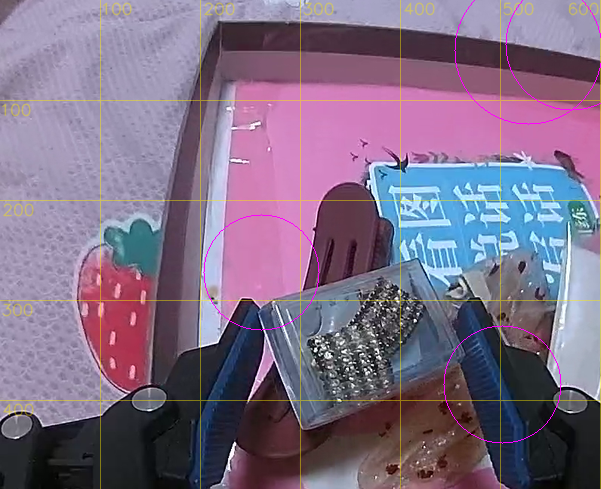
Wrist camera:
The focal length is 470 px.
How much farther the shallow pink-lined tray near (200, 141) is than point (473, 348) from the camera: 4 inches.
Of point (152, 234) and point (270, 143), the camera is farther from point (270, 143).
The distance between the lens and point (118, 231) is 7 inches.
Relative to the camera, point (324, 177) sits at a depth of 8 inches.
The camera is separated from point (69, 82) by 9 inches.
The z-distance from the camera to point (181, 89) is 9 inches.
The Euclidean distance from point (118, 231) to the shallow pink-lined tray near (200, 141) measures 2 inches.
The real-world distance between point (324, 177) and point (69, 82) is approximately 6 inches.
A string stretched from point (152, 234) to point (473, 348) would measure 5 inches.
